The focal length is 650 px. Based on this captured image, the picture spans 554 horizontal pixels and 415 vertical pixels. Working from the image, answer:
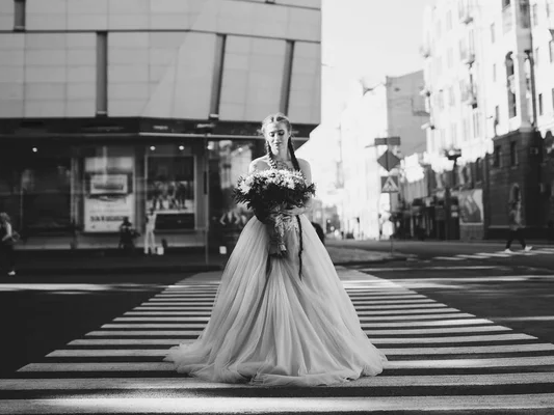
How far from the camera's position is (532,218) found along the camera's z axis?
150ft

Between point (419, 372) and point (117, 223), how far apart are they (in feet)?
80.2

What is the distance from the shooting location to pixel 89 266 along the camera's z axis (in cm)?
2258

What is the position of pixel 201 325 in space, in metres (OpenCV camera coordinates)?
(-0.99, 1.54, 8.54)

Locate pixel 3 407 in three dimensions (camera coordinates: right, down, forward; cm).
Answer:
(-186, 136, 445)

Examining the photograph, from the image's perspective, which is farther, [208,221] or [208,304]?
[208,221]

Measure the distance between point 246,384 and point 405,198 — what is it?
247ft

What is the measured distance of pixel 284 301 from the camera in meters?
5.29

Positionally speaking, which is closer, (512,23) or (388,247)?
(388,247)

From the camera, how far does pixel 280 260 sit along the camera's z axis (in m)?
5.55

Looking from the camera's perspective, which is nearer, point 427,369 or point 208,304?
point 427,369

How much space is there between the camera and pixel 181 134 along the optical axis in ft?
93.9

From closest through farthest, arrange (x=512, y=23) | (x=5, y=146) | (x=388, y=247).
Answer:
(x=5, y=146), (x=388, y=247), (x=512, y=23)

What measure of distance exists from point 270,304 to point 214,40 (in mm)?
24792

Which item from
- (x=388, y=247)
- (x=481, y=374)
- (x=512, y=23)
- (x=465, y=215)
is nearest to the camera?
(x=481, y=374)

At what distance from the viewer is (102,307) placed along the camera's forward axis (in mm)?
10899

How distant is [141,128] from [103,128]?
1637mm

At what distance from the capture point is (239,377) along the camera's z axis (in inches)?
196

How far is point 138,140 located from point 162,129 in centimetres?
131

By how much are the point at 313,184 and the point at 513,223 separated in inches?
895

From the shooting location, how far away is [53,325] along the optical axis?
8.79m

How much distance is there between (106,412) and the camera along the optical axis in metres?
4.26

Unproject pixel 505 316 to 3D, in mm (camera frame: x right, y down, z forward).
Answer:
(3083, 1478, 8788)
